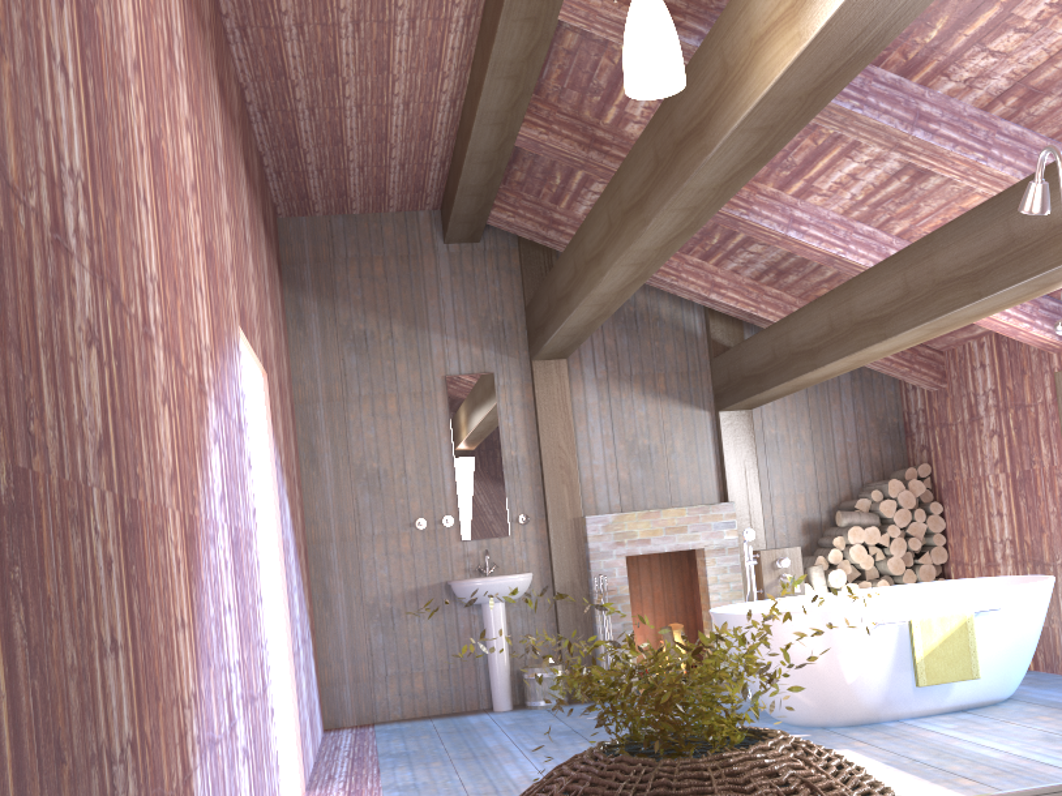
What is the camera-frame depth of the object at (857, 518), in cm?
846.1
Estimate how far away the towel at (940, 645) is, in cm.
599.1
